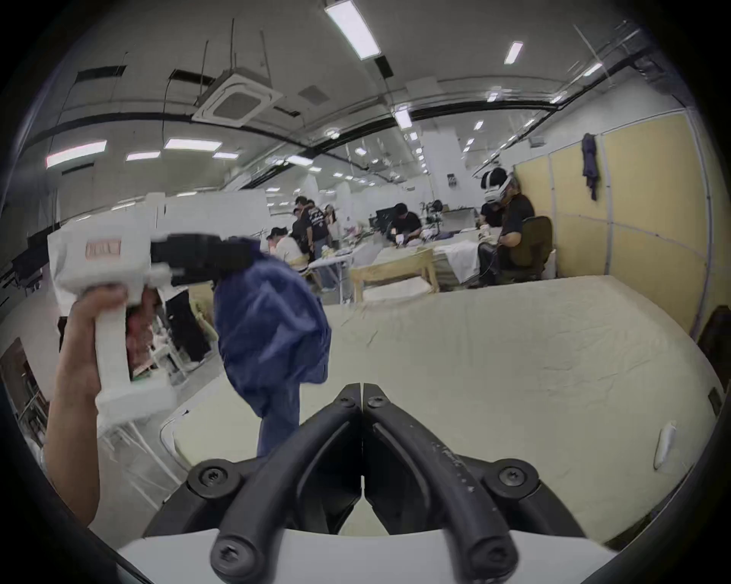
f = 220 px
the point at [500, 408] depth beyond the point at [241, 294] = 0.2 m
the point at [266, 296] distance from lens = 0.2 m
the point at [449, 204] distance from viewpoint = 5.7 m
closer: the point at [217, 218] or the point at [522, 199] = the point at [522, 199]
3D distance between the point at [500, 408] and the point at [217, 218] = 6.3 m
